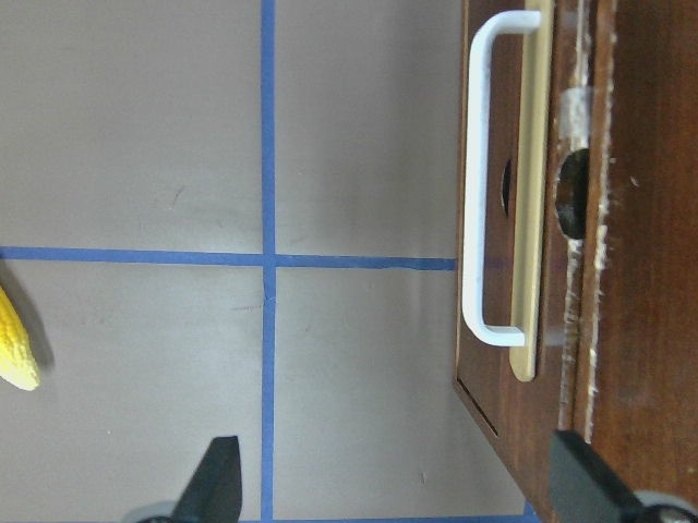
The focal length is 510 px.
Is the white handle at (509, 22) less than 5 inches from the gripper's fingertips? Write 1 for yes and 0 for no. 0
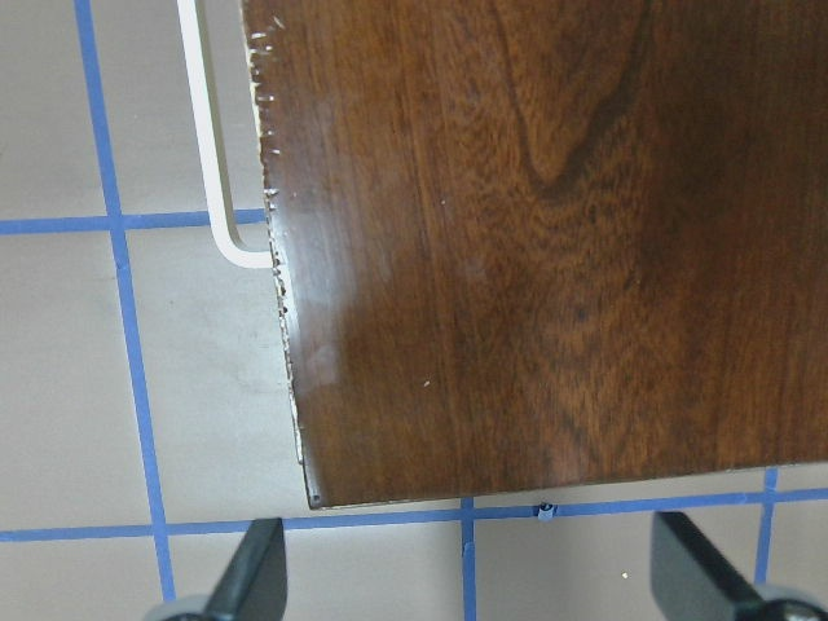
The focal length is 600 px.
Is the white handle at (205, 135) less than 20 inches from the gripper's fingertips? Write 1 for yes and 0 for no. 1
